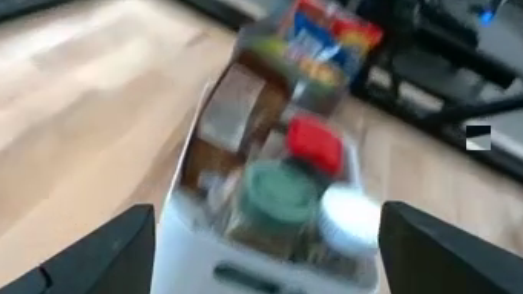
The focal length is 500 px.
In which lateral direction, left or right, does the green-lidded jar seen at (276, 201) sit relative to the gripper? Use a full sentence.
The green-lidded jar seen at (276, 201) is positioned to the gripper's right.

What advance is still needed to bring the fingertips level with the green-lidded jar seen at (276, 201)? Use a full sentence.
The along-axis distance from the fingertips to the green-lidded jar seen at (276, 201) works out to 14.1 cm.

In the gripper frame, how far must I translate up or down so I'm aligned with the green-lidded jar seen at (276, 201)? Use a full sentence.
The gripper's vertical error to the green-lidded jar seen at (276, 201), expressed in its own frame, is 6.8 cm down.

